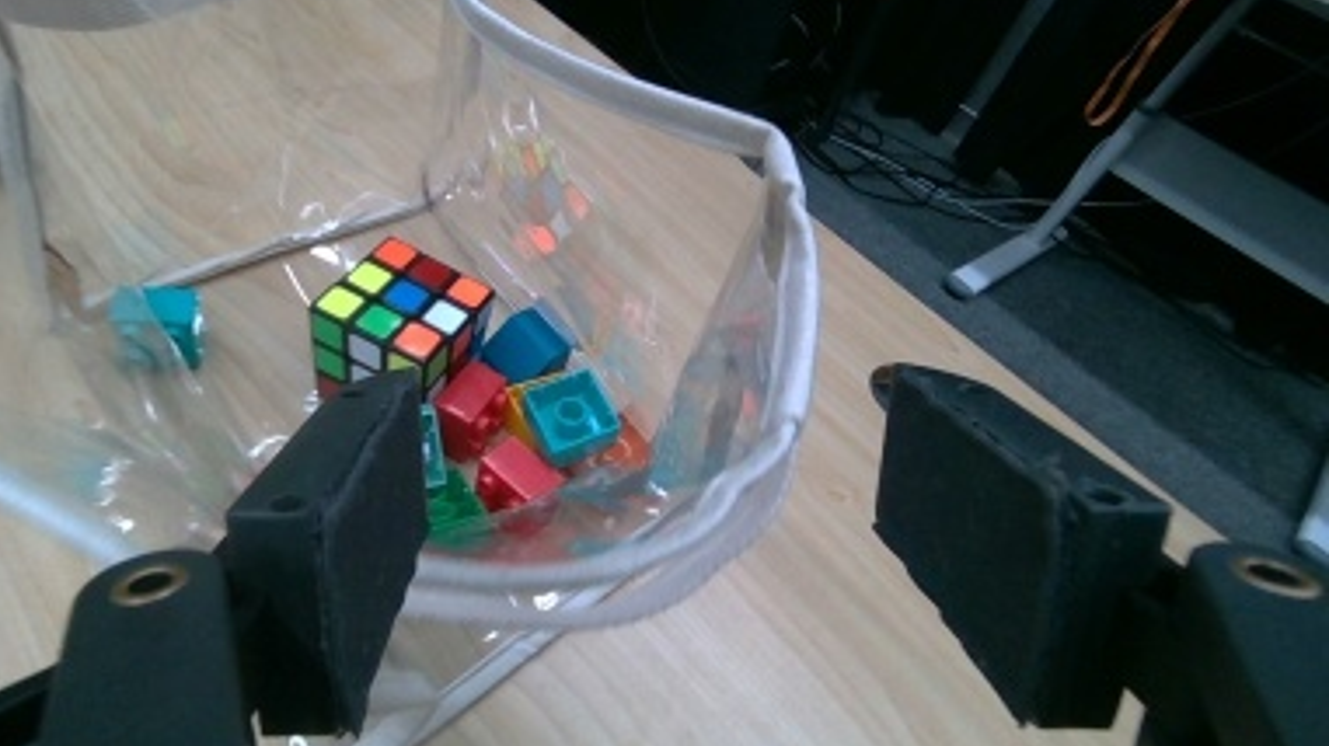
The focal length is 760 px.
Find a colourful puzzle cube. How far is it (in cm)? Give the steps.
Location: (402, 315)
Endpoints: (312, 317), (486, 317)
Size in pixels = 486 - 312 = 174 px
Actual size: about 7.2 cm
Distance = focal length * actual size / size in pixels = 760 * 7.2 / 174 = 31.4 cm
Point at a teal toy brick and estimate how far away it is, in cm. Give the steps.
Location: (570, 416)
Endpoints: (554, 377), (587, 454)
Size in pixels = sqrt((587 - 554)^2 + (454 - 377)^2) = 84 px
Actual size: about 3.5 cm
Distance = focal length * actual size / size in pixels = 760 * 3.5 / 84 = 31.7 cm
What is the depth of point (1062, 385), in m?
1.557
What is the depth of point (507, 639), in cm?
29.0
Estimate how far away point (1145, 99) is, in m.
1.590
